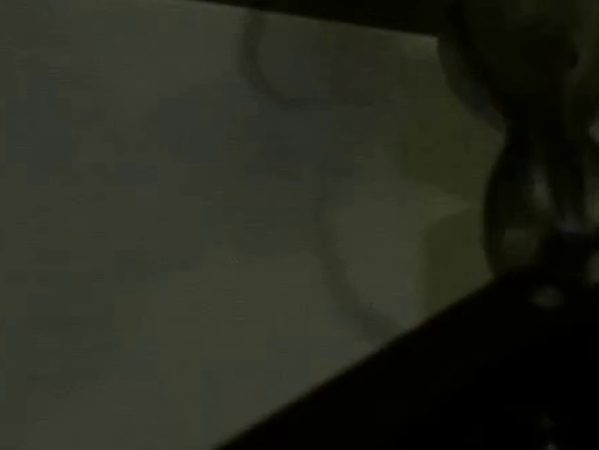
Question: Let me know the depth of the point at (341, 117). Reply in plain English.
Answer: Maybe 13.7 inches.

Question: what is distance between the point at (198, 264) and the handle seen at (554, 185)
Reply in plain English.
Answer: About 7.7 inches, straight-line.

Question: How far apart, point to point, are the point at (162, 208) and the point at (539, 181)? Reply in plain English.
Answer: It's about 8.0 inches.

Question: Which one is farther, camera-wise: the handle seen at (554, 185) or the point at (162, 208)? Reply in plain English.
Answer: The point at (162, 208) is further away.

Question: Is the point at (539, 181) or is the point at (198, 264) the farther one from the camera? Reply in plain English.
Answer: It's the point at (198, 264).

Question: What is the depth value of the point at (94, 178)? Reply in plain English.
Answer: Maybe 13.8 inches.

Question: Range to the point at (491, 288)? Reply in plain English.
Answer: It's roughly 4.8 inches from the lens.

Question: Tell me how far it is between the point at (94, 178) and the point at (341, 117). Reply in plain English.
Answer: That's roughly 3.3 inches.

